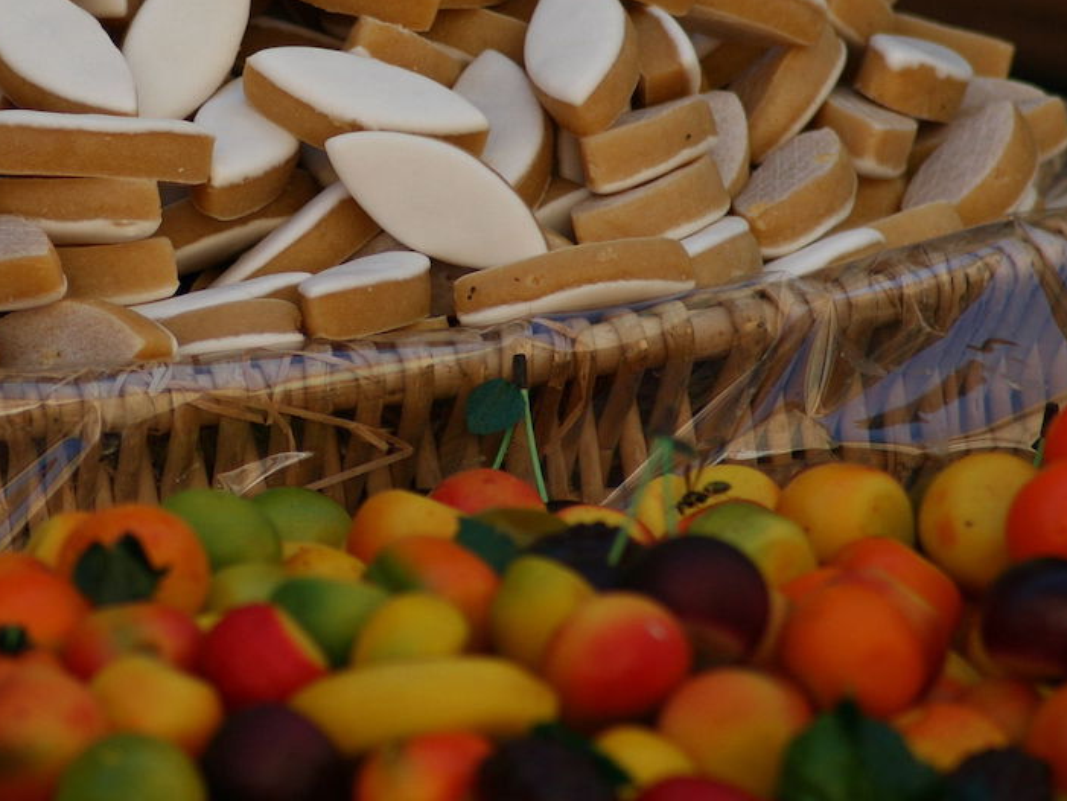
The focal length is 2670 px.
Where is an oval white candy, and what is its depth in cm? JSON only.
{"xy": [436, 198], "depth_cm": 50.8}
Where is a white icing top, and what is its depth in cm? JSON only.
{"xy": [369, 92], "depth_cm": 51.6}
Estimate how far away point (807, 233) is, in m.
0.535
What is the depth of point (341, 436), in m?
0.474
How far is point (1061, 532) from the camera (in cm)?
39.5
